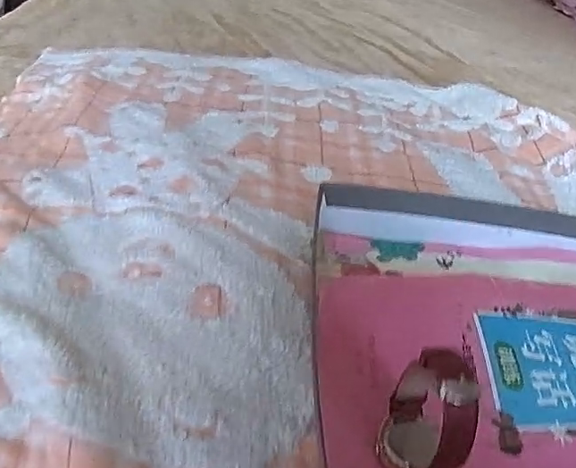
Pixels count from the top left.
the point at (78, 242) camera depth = 14 inches.
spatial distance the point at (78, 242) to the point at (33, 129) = 7 inches.
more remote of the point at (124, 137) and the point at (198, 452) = The point at (124, 137).
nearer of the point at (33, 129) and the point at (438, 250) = The point at (438, 250).
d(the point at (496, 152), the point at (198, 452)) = 16 inches.
